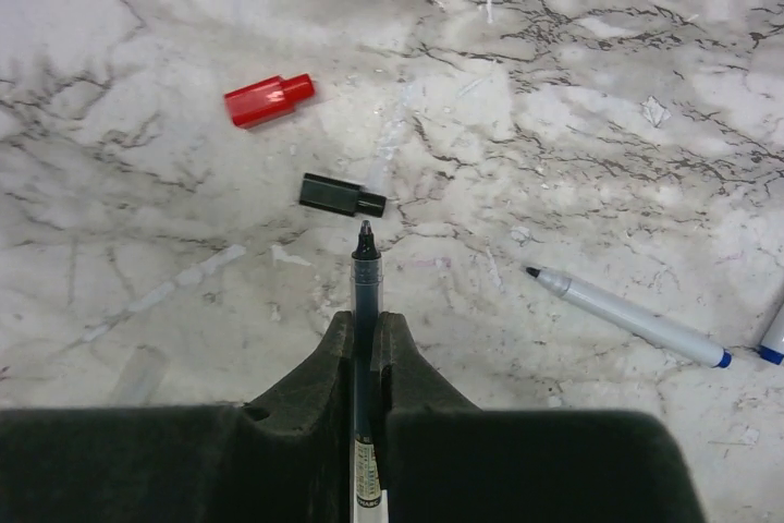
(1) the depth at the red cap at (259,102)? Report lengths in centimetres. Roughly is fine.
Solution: About 18 cm.
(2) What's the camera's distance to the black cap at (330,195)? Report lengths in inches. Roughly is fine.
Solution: Somewhere near 7 in.
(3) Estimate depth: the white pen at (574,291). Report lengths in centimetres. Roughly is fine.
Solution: I'd say 19 cm.
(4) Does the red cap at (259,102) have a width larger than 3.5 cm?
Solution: No
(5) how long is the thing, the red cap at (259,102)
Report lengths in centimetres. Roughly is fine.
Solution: I'd guess 3 cm.
